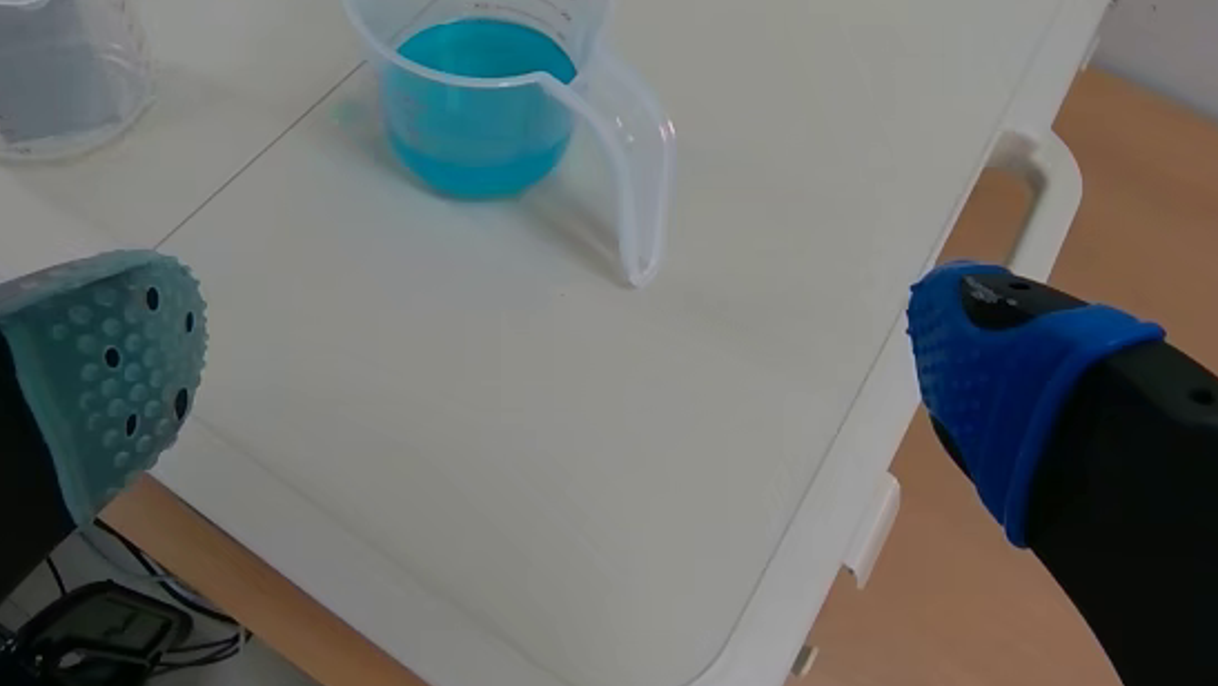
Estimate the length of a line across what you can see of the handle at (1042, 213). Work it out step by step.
Actual size ≈ 6.7 cm
Edges: (1028, 133), (1052, 269)
Apparent size = √((1052 - 1028)² + (269 - 133)²) = 138 px
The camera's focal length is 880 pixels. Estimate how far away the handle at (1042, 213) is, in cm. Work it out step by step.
Depth = focal length · actual size / apparent size = 880 · 6.7 / 138 = 42.7 cm
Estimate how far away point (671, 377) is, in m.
0.327
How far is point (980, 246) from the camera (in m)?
0.399
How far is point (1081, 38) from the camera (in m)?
0.449
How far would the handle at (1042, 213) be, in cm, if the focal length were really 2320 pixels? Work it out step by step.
Depth = focal length · actual size / apparent size = 2320 · 6.7 / 138 = 112.6 cm
